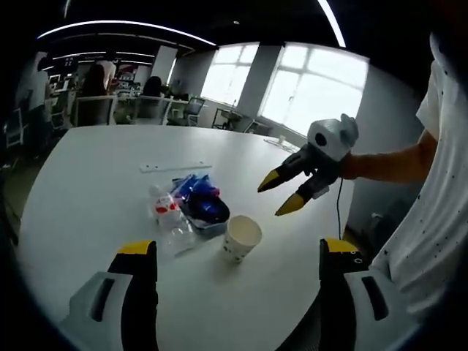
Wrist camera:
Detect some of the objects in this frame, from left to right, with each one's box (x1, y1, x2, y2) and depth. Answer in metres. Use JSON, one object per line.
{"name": "white power strip", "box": [140, 160, 212, 173], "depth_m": 0.539}
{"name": "blue plastic package", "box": [170, 174, 219, 202], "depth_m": 0.419}
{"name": "plastic container", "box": [181, 204, 227, 241], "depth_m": 0.333}
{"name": "office chair", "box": [183, 97, 205, 127], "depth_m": 2.818}
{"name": "paper cup", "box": [222, 216, 263, 263], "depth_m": 0.255}

